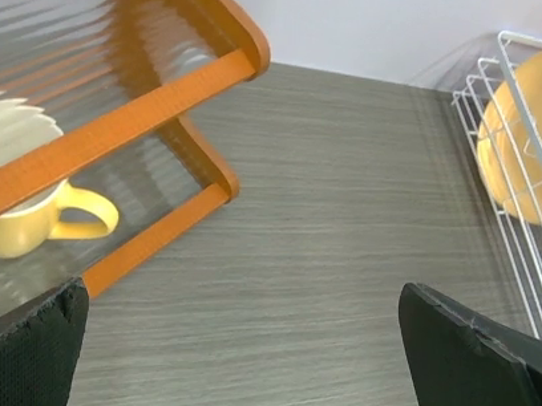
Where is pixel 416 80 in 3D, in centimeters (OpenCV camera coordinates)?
(18.4, -15.5, 67.2)

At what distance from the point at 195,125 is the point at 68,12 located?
15.5 centimetres

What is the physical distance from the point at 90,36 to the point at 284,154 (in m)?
0.217

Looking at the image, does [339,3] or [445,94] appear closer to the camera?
[339,3]

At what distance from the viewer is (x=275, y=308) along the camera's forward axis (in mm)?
464

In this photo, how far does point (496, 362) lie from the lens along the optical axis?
0.092 metres

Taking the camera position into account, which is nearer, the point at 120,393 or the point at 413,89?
the point at 120,393

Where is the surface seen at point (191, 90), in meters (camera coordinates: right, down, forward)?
(-0.050, -0.070, 0.329)

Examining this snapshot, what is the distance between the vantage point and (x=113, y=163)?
452 mm

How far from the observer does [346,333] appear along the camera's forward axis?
482 mm

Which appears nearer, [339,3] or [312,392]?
[312,392]

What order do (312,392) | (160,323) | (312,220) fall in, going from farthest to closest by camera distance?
(312,220) > (312,392) > (160,323)

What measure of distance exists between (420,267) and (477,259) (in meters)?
0.086

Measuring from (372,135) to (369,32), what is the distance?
0.114m

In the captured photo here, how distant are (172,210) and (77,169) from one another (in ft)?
0.590

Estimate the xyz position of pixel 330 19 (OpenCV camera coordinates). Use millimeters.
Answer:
(61, -191, 551)

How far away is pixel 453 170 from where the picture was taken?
644mm

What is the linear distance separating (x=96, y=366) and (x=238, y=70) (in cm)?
23.9

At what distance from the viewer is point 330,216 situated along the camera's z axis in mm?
534

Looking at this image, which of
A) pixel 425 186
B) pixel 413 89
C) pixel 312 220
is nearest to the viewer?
pixel 312 220

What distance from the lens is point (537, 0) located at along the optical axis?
57.8 centimetres

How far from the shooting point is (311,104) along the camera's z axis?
0.593 meters

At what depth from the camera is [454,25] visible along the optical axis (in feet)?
1.941
